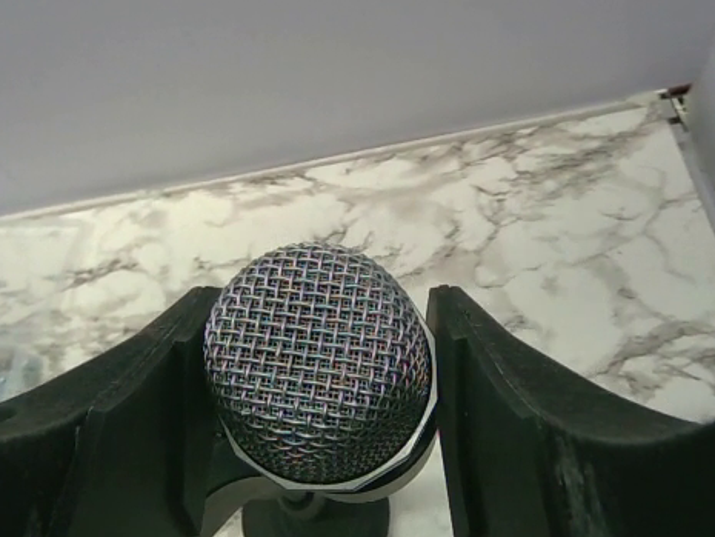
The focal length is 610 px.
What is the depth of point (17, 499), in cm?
5.6
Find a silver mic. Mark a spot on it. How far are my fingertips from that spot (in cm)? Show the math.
Where the fingertips would meet: at (329, 301), depth: about 14.9 cm
Silver mic: at (317, 345), depth: about 11.1 cm
Ahead = object depth - fingertip depth = 11.1 - 14.9 = -3.8 cm
Right of the fingertips: about -0.1 cm
Down from the fingertips: about 0.3 cm
Straight-line distance = sqrt(ahead^2 + right^2 + down^2) = sqrt((-3.8)^2 + (-0.1)^2 + 0.3^2) = 3.8 cm
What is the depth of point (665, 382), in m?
0.459
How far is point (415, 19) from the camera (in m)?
0.475
